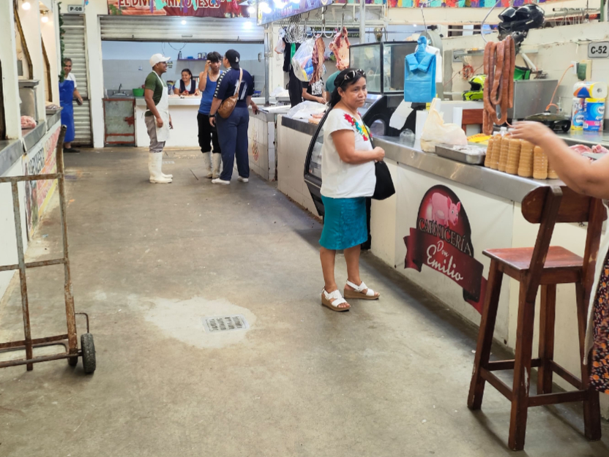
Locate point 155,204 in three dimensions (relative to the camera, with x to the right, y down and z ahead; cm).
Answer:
(-175, -29, 744)

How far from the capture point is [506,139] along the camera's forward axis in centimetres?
364

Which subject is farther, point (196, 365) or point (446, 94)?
point (446, 94)

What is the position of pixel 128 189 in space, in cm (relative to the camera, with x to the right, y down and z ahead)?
(-232, -51, 832)

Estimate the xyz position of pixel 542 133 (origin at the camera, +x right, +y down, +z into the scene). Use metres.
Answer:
(0.83, -0.33, 2.22)

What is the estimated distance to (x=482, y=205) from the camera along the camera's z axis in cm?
384

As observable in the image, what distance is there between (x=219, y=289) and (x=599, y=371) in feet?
9.34

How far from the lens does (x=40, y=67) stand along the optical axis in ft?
24.7

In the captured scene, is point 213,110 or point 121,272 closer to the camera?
point 121,272

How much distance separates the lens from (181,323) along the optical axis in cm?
405

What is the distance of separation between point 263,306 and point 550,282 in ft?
6.95

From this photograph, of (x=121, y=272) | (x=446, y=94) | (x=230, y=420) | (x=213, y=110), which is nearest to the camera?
(x=230, y=420)

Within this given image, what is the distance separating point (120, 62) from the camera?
46.6ft

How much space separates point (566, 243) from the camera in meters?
3.22

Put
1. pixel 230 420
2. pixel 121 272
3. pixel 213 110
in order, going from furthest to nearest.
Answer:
1. pixel 213 110
2. pixel 121 272
3. pixel 230 420

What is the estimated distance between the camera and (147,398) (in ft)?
10.3

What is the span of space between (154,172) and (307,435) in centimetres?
655

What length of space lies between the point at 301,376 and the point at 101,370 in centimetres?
107

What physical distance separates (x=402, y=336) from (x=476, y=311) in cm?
51

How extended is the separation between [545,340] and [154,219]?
15.2 ft

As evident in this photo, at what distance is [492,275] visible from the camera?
2.84m

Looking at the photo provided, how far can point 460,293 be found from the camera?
4172 millimetres

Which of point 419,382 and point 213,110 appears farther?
point 213,110
